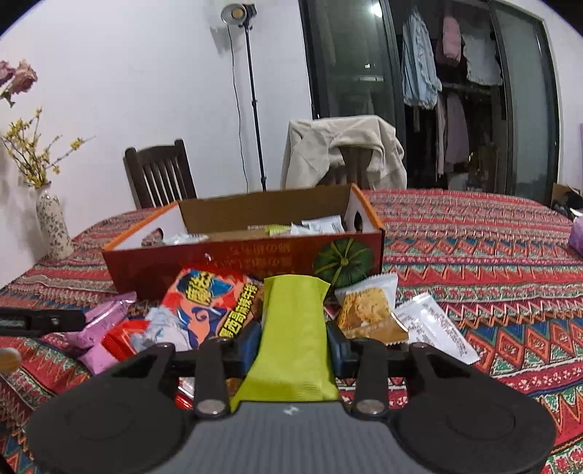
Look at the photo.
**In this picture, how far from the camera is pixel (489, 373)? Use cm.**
15.5 centimetres

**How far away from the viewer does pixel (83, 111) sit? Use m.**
0.587 metres

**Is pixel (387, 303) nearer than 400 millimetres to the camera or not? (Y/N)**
Y

